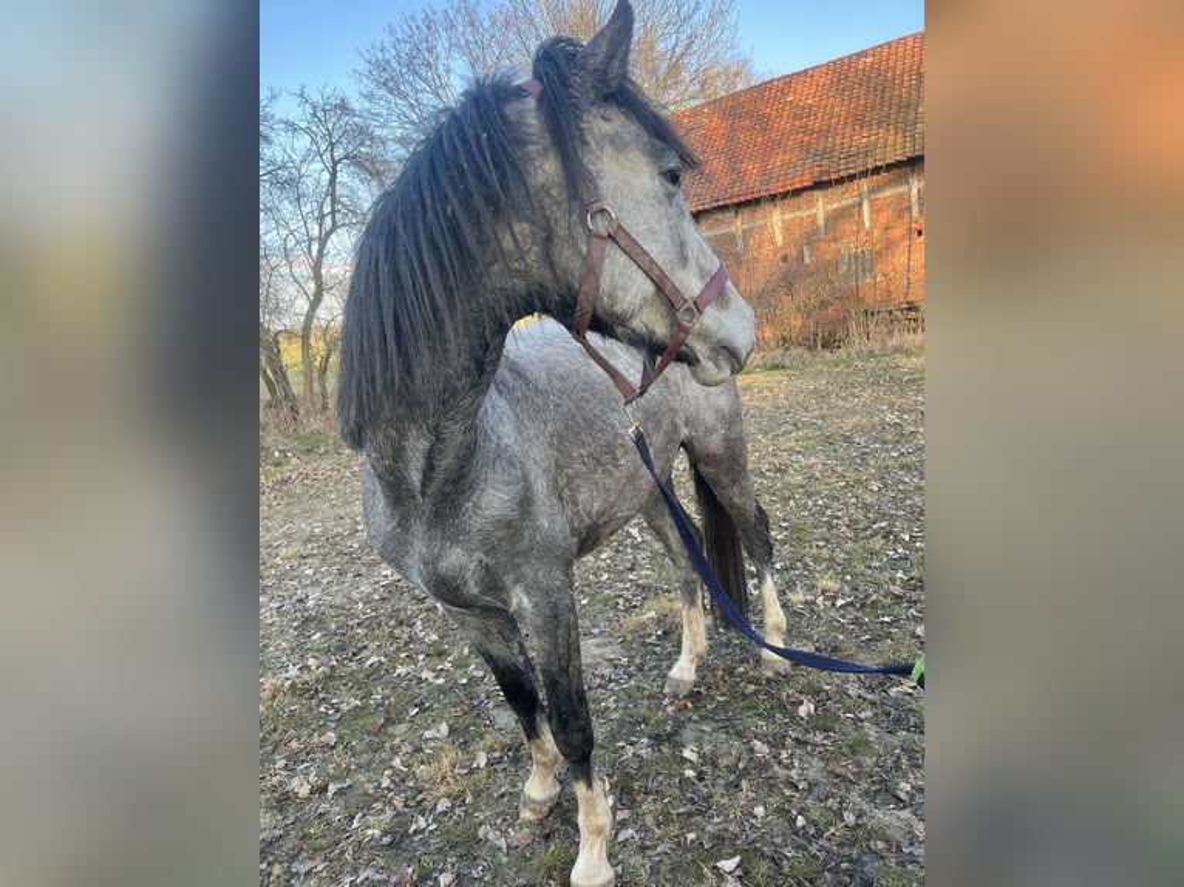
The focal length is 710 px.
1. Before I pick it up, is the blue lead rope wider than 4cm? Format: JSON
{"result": false}
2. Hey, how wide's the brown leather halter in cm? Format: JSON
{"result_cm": 29}
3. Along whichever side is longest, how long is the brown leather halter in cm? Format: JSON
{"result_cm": 60}
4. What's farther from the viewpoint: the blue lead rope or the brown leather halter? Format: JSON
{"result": "blue lead rope"}
